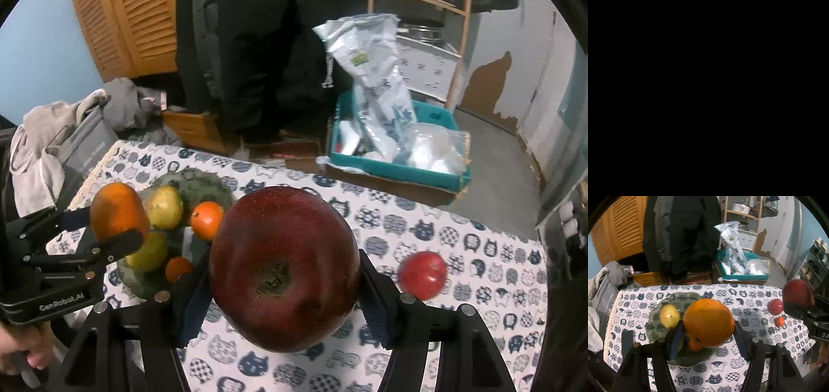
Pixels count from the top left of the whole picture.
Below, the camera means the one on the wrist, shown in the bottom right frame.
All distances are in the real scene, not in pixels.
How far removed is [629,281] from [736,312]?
887 millimetres

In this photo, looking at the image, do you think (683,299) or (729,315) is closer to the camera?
(729,315)

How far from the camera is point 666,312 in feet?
0.858

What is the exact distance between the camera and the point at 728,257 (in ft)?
1.677

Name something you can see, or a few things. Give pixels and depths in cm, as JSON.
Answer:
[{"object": "big round orange", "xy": [708, 322], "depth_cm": 8.8}]

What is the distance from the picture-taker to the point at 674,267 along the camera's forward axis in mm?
488

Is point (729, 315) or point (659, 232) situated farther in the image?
point (659, 232)

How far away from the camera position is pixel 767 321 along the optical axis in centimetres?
31.9

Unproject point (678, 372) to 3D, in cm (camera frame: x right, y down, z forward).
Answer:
(-9.0, 22.7, 20.0)

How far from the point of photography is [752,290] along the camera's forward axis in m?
0.386

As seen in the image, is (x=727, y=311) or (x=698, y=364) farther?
(x=698, y=364)

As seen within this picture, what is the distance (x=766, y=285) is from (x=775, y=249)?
1.073 meters

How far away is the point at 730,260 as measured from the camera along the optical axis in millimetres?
520

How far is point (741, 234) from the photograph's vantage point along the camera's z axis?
1.815 feet

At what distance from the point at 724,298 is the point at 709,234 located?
37.4cm

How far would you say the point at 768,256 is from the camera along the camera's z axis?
1489 mm

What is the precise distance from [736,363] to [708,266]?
67.6cm

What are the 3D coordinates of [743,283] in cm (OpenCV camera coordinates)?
(22.5, -8.7, 53.8)
